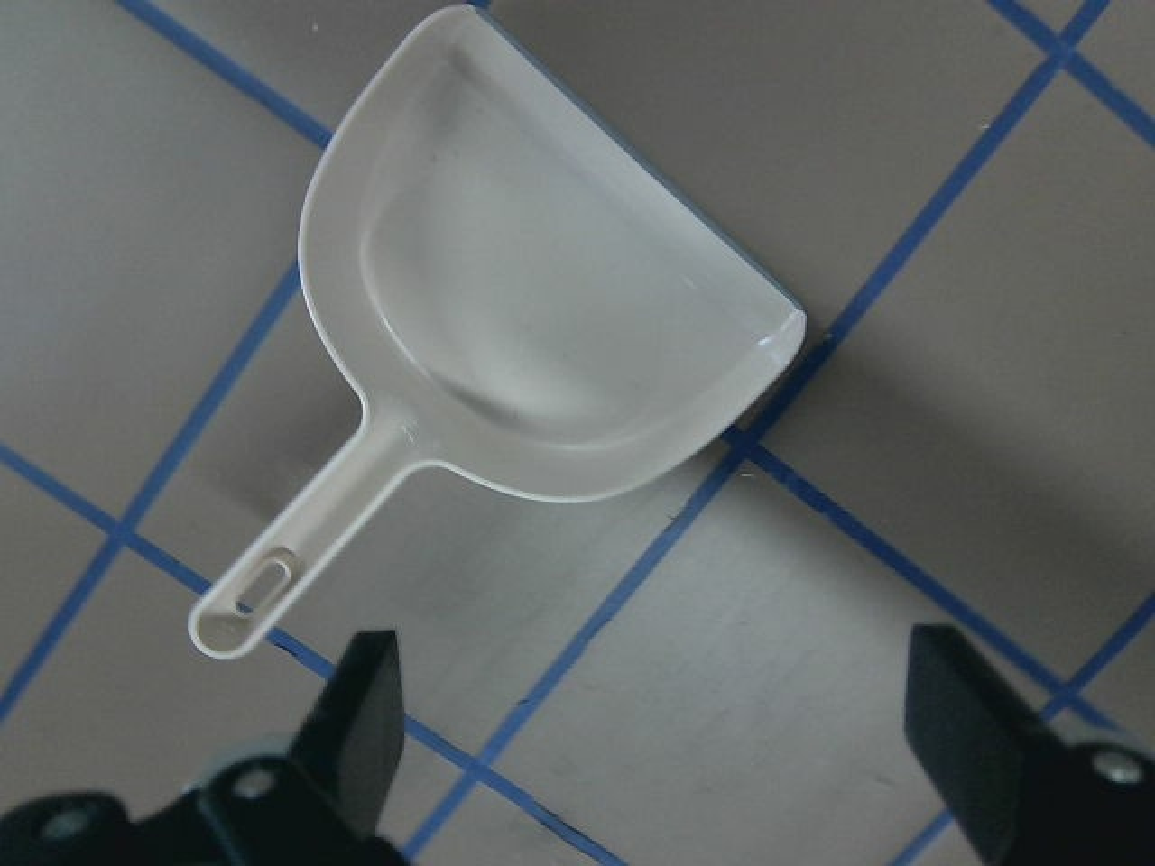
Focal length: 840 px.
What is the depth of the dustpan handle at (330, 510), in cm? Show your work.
Real size ≈ 14.1 cm
Opposite edges: (202, 651), (407, 426)
Size in pixels = √((407 − 202)² + (651 − 426)²) = 304 px
Depth = focal length × real size / size in pixels = 840 × 14.1 / 304 = 39.0 cm
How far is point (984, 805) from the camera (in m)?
0.12
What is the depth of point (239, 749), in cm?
48.2
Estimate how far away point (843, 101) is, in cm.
41.0
